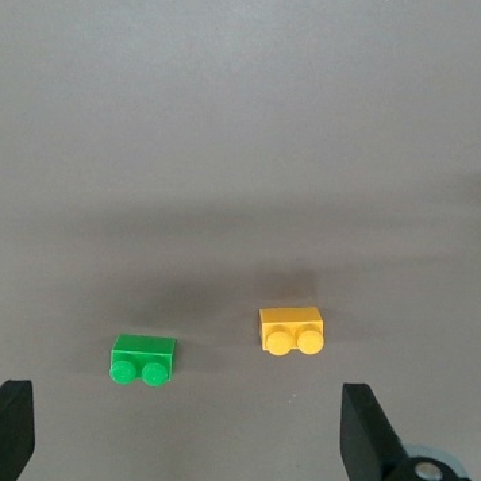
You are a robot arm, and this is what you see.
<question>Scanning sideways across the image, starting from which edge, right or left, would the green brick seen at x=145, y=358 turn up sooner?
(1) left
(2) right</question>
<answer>1</answer>
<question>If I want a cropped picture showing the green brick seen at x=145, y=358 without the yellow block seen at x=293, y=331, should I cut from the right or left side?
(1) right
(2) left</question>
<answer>1</answer>
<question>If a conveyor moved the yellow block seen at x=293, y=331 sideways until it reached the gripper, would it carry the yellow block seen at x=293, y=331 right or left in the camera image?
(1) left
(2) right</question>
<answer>1</answer>
